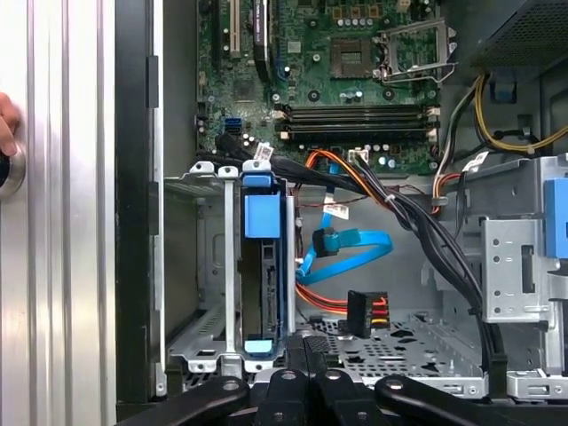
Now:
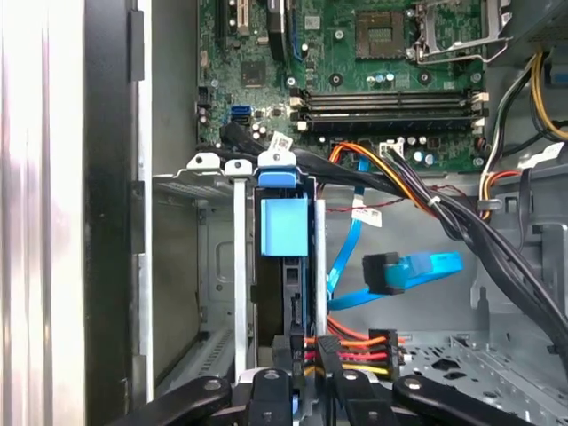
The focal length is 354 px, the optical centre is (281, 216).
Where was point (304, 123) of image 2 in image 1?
[286, 133]
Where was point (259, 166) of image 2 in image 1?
[243, 171]
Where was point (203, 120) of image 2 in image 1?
[201, 130]
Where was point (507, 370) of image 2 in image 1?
[451, 337]
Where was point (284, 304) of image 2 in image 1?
[262, 275]
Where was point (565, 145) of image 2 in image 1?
[492, 153]
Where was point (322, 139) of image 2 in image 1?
[301, 147]
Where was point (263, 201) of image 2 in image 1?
[246, 196]
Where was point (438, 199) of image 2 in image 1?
[393, 196]
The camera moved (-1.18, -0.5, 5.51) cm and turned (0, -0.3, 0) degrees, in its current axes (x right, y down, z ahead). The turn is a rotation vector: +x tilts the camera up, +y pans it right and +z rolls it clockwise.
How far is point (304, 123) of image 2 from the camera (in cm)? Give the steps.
In image 1: (286, 133)
Lens distortion: small
With the camera's turn undone = (286, 133) rotated by (0, 0.3, 0) degrees = (288, 133)
Disparity in x = 288 - 304 = -16 px
Pixels from centre = 288 - 281 = 7 px
Depth = (focal length * move right - pixels from centre * move ahead) / disparity = (354 * (-1.18) - 7 * 5.51) / (-16) = (-417.72 - 38.57) / (-16) = -456.29 / (-16) = 28.5 cm
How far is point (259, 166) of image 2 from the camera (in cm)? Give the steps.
In image 1: (243, 171)
Lens distortion: small
With the camera's turn undone = (243, 171) rotated by (0, 0.3, 0) degrees = (245, 171)
Disparity in x = 245 - 259 = -14 px
Pixels from centre = 245 - 281 = -36 px
Depth = (focal length * move right - pixels from centre * move ahead) / disparity = (354 * (-1.18) - (-36) * 5.51) / (-14) = (-417.72 - (-198.36)) / (-14) = -219.36 / (-14) = 15.7 cm
